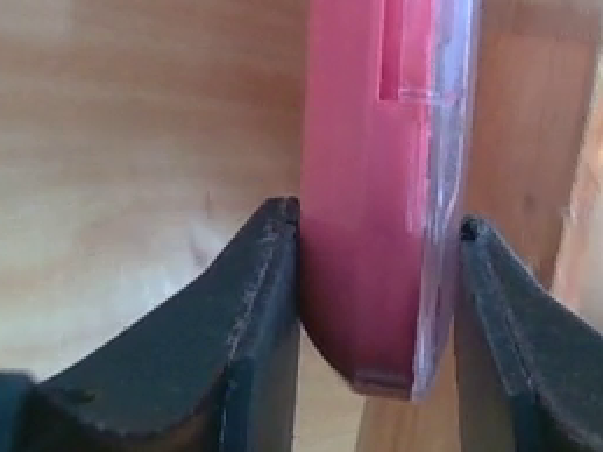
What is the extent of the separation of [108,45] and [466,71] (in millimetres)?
63

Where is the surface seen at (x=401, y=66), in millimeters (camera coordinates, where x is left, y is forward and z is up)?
(-14, 121, 22)

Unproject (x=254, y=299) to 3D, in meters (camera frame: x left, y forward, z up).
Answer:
(0.005, 0.104, -0.008)

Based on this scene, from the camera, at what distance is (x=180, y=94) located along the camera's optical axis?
0.17 meters

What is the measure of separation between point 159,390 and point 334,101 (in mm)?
59

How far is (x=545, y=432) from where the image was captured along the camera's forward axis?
6.2cm

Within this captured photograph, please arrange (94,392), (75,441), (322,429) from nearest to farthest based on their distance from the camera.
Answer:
(75,441)
(94,392)
(322,429)

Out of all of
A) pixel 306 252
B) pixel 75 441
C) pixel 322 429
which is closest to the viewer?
pixel 75 441

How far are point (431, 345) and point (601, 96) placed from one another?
54 millimetres

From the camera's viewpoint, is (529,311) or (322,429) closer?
(529,311)

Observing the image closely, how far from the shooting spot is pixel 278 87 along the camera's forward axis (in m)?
0.17

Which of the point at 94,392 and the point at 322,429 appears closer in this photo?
the point at 94,392

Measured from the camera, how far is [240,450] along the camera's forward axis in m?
0.07

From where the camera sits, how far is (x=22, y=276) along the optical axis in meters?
0.16

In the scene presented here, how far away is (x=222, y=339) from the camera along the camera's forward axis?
0.305ft

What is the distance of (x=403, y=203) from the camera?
0.404 ft

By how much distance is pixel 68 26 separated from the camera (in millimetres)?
153

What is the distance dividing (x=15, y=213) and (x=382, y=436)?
89 mm

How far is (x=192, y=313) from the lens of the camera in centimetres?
10.0

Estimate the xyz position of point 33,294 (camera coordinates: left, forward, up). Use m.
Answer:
(0.046, 0.163, -0.011)

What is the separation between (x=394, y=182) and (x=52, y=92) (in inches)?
2.57

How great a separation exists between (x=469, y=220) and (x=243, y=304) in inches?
1.79
